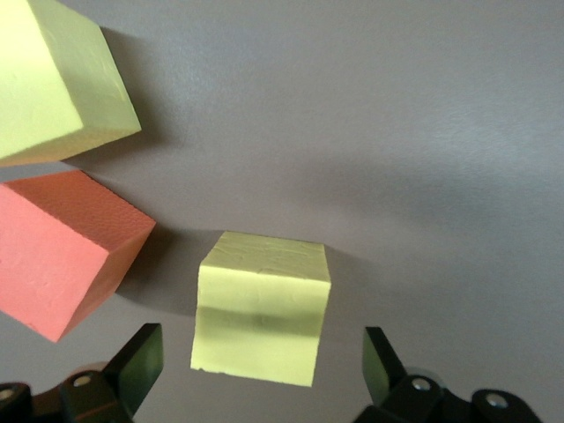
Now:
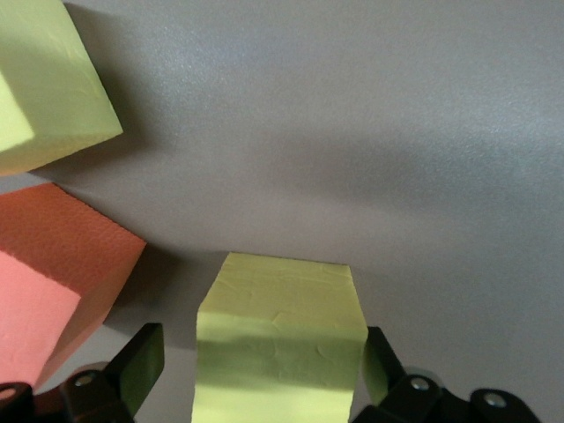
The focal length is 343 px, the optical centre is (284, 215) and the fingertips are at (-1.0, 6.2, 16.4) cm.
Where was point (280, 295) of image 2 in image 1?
[265, 259]
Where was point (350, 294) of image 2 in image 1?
[321, 261]
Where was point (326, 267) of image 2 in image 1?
[304, 244]
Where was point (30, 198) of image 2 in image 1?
[65, 180]
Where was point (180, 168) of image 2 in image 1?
[186, 160]
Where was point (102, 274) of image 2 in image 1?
[124, 240]
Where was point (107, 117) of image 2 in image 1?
[130, 117]
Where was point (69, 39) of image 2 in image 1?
[104, 55]
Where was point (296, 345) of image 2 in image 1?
[275, 293]
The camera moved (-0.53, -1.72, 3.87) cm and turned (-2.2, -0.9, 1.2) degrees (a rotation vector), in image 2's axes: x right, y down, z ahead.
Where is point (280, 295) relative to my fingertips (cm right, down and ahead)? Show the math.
Match in image 1: (265, 259)
Lens distortion: small
Corrected for the turn = (265, 259) rotated by (2.2, 0.9, -1.2) degrees = (271, 246)
Disparity in y = 246 − 295 = -49 px
Pixels from centre = 246 − 215 = 31 px
Depth = (focal length × move down − pixels from centre × move ahead) ÷ disparity = (343 × (-1.72) − 31 × 3.87) ÷ (-49) = (-589.96 − 119.97) ÷ (-49) = -709.93 ÷ (-49) = 14.5 cm
Right of the camera = (x − centre x) × depth ÷ focal length = (280 − 284) × 14.5 ÷ 343 = -0.2 cm
Down from the camera = (y − centre y) × depth ÷ focal length = (295 − 215) × 14.5 ÷ 343 = 3.4 cm
From the fingertips = (right, down, depth) − fingertips = (-0.2, 3.4, 14.5) − (-1.0, 6.2, 16.4) = (0.8, -2.8, -1.9) cm
Is that point where the fingertips would close? no
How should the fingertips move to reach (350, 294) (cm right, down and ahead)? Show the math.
Match in image 1: (321, 261)
Lens distortion: small
Corrected for the turn = (321, 261) rotated by (2.2, 0.9, -1.2) degrees = (327, 247)
Disparity in y = 247 − 294 = -47 px
Pixels from centre = 247 − 215 = 32 px
Depth = (focal length × move down − pixels from centre × move ahead) ÷ disparity = (343 × (-1.72) − 32 × 3.87) ÷ (-47) = (-589.96 − 123.84) ÷ (-47) = -713.8 ÷ (-47) = 15.2 cm
Right of the camera = (x − centre x) × depth ÷ focal length = (350 − 284) × 15.2 ÷ 343 = 2.9 cm
Down from the camera = (y − centre y) × depth ÷ focal length = (294 − 215) × 15.2 ÷ 343 = 3.5 cm
From the fingertips = (right, down, depth) − fingertips = (2.9, 3.5, 15.2) − (-1.0, 6.2, 16.4) = (3.9, -2.7, -1.2) cm
Is that point where the fingertips would close? no
